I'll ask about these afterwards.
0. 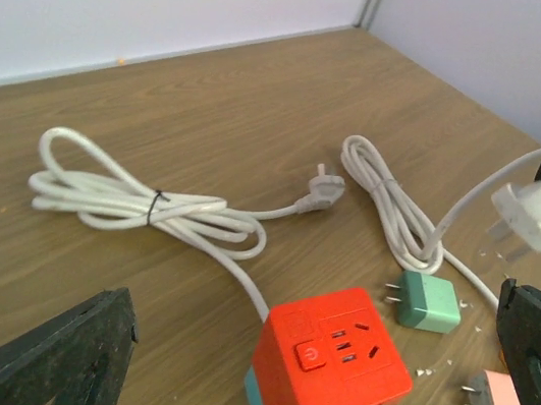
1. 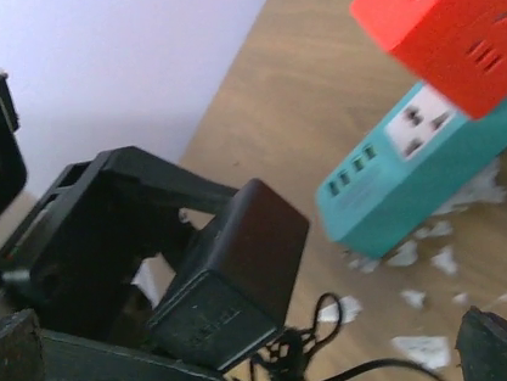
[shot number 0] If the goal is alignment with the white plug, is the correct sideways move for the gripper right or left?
right
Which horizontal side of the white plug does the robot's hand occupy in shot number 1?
left
